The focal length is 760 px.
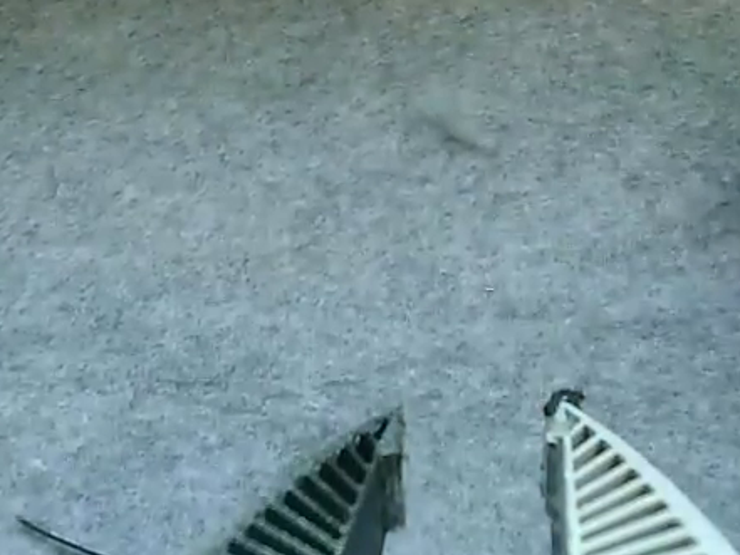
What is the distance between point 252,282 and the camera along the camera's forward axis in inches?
10.47

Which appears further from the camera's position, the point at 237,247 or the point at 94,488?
the point at 237,247

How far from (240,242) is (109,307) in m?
0.050

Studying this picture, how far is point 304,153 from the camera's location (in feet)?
0.967

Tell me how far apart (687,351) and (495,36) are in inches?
6.13

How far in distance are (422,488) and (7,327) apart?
0.532ft

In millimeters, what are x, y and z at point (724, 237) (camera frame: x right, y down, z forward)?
(113, -13, 235)

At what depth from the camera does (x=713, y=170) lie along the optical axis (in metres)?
0.250

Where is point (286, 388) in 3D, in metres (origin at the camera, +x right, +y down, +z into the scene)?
(-0.026, 0.035, 0.240)

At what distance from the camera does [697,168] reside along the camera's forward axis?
0.252m

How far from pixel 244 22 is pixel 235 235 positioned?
0.385 ft

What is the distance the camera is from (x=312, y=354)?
24.5cm

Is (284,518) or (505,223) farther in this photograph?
(505,223)

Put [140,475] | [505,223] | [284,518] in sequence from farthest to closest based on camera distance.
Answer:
[505,223], [140,475], [284,518]

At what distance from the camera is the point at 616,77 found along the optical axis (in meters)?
0.282

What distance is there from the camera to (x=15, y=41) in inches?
14.65

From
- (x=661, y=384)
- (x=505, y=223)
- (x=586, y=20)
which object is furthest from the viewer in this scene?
(x=586, y=20)

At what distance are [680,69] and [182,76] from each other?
20.2cm

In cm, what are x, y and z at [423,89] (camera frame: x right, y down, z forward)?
(2.1, -7.3, 30.0)

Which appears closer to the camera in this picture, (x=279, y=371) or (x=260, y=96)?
(x=279, y=371)

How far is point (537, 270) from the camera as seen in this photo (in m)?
0.243

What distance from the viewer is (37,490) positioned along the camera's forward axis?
23.9 centimetres

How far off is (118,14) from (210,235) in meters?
0.148
